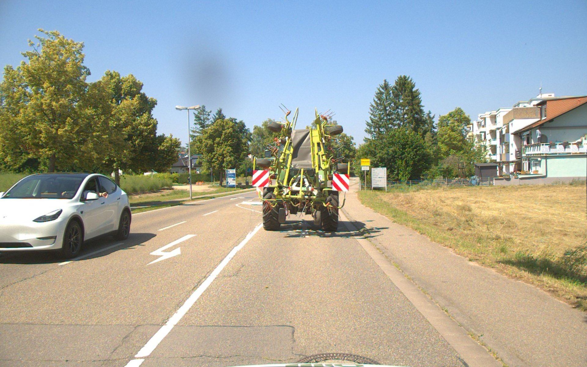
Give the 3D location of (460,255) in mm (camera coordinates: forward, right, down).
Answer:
(9737, 3192, 1414)

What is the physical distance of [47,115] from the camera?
2607 cm

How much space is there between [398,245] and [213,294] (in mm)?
5845

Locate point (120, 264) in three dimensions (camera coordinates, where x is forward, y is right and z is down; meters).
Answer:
(9.03, -3.25, 1.47)

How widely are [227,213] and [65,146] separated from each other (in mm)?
8350

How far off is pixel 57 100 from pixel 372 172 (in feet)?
102

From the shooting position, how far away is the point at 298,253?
10.4 m

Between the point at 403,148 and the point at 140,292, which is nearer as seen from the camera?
the point at 140,292

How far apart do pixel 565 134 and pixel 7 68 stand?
50.7 metres

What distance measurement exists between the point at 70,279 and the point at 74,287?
2.21 ft

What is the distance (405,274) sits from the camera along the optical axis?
8.27 meters

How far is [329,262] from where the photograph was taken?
30.8 ft

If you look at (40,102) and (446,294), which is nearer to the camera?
(446,294)

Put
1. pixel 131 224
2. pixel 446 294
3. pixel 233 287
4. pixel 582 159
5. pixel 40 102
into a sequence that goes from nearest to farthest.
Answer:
pixel 446 294 → pixel 233 287 → pixel 131 224 → pixel 40 102 → pixel 582 159

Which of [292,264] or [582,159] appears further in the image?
[582,159]

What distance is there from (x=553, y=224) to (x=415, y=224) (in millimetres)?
7888

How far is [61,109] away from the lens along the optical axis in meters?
23.9

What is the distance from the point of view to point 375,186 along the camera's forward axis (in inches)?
1882

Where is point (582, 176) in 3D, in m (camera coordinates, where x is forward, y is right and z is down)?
(47.27, 27.25, -0.36)

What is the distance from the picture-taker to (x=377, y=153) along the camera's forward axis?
178 feet

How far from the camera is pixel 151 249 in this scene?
35.8 ft

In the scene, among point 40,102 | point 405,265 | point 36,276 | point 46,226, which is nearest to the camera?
point 36,276

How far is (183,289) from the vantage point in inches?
274
